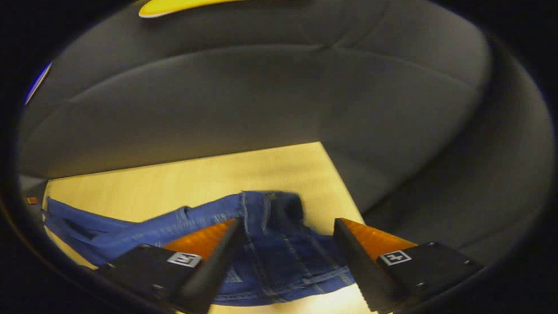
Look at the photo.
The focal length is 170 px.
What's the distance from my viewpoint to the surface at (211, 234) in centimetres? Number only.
11.4
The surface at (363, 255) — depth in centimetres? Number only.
7.6
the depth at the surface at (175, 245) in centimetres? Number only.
8.3
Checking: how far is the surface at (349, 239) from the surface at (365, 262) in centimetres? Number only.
3.6
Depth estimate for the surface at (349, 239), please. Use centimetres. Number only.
10.2
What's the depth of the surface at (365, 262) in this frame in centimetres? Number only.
6.7
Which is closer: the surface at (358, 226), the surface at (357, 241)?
surface at (357, 241)
